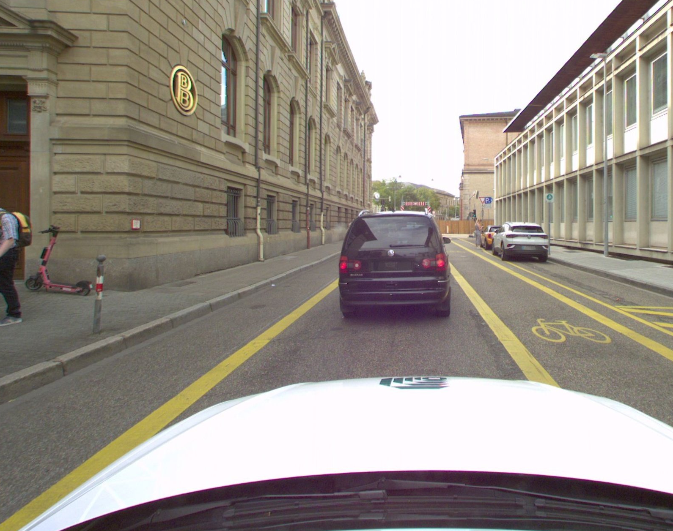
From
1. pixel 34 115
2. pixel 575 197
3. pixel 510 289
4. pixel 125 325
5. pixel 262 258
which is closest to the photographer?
pixel 125 325

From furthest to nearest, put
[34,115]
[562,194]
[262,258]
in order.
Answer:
1. [562,194]
2. [262,258]
3. [34,115]

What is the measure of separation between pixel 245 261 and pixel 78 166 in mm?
6311

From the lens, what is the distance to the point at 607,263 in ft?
42.7

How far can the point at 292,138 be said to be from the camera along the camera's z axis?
21.6 metres

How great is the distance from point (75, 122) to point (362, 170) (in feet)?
126

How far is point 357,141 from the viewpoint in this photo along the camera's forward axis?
42.4 metres

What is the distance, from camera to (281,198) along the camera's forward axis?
1855 cm

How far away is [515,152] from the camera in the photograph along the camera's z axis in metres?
32.9

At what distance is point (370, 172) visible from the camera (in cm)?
5148

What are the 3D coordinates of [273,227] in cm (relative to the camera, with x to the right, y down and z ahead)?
(-257, -169, 1825)

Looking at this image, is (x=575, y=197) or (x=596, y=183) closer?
(x=596, y=183)

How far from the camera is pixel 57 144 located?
9085mm

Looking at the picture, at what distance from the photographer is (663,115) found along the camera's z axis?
12.2 metres

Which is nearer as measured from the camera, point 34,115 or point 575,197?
point 34,115

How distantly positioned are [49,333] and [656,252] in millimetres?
16128

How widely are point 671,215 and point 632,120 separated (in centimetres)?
543

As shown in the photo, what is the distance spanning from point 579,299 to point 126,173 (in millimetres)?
9515

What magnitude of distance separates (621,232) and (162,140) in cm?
1680

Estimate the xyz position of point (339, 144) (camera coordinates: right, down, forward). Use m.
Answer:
(0.39, -9.50, 32.26)

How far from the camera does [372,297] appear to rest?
6040 mm

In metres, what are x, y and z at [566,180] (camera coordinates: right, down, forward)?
(12.91, -4.65, 20.92)

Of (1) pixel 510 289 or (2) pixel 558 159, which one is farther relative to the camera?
(2) pixel 558 159
